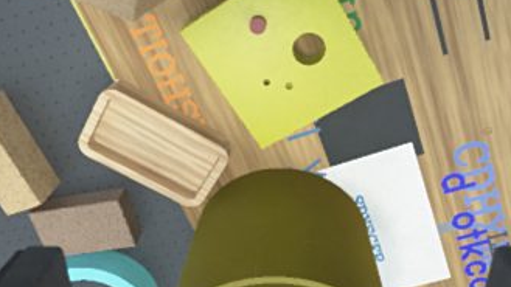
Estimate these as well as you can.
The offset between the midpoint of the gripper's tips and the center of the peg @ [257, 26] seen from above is 3 centimetres.
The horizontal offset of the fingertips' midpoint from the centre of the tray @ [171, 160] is 11 centimetres.
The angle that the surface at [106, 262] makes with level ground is 89°.
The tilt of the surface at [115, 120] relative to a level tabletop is 0°.
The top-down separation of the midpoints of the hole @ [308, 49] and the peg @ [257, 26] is 3 centimetres.
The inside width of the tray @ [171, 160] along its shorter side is 4 centimetres.
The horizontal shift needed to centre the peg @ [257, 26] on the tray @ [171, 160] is 12 centimetres.
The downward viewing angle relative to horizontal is 64°.
